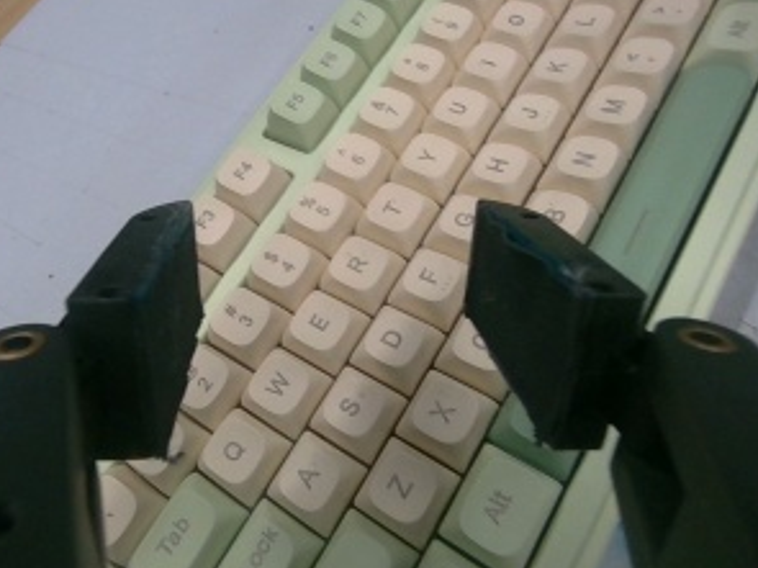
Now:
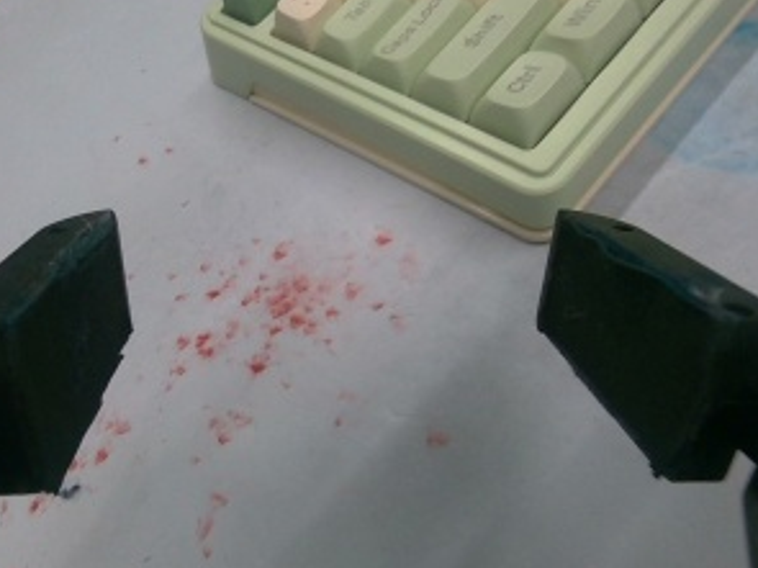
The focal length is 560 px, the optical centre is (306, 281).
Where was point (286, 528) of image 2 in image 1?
out of view
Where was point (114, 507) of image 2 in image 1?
out of view
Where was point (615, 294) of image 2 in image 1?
on the gripper
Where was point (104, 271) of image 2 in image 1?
on the gripper
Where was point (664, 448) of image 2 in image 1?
on the gripper
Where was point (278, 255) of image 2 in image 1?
out of view
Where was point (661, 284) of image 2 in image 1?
on the gripper
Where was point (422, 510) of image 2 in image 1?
out of view
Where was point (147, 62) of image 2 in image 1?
out of view
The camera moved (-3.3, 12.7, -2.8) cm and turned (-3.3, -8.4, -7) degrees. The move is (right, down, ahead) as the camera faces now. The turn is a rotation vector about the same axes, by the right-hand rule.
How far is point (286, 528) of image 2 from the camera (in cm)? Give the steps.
In image 1: out of view, so can't triangulate
Estimated depth ≈ 13.2 cm
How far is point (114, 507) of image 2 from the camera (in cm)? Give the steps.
In image 1: out of view, so can't triangulate
Estimated depth ≈ 15.1 cm
